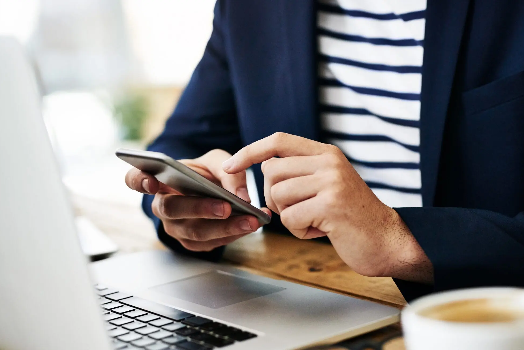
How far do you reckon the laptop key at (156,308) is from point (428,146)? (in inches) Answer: 14.3in.
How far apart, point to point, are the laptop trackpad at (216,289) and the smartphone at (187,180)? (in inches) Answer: 4.6in.
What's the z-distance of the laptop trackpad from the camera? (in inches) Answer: 31.7in.
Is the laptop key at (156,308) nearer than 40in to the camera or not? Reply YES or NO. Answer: YES.
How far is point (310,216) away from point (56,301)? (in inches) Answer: 9.0in.
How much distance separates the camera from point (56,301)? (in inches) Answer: 24.1in.
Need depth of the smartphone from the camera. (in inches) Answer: 29.3in.
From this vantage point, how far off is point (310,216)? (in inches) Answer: 29.6in.
